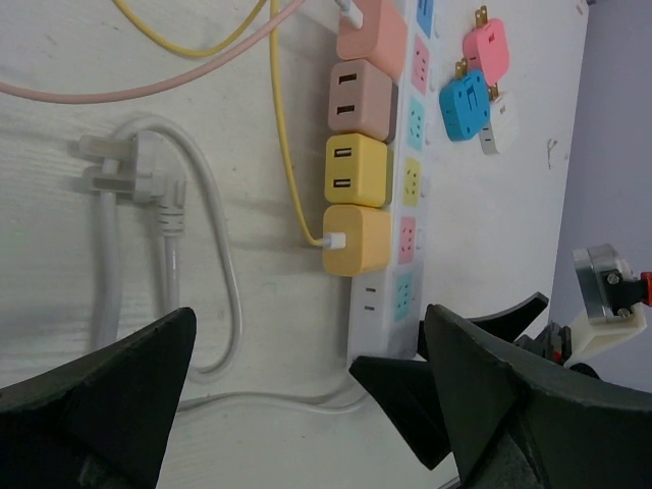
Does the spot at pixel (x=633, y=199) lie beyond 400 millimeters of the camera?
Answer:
yes
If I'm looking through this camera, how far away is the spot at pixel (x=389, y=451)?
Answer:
about 374 millimeters
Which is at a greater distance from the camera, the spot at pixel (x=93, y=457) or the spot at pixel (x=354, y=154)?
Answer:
the spot at pixel (x=354, y=154)
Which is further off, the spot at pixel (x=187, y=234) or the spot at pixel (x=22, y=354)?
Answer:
the spot at pixel (x=187, y=234)
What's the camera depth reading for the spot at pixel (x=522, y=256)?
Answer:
about 546 millimeters
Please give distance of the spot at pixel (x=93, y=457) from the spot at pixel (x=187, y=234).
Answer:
about 149 millimeters
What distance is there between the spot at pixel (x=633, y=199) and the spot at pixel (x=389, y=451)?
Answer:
about 564 millimeters
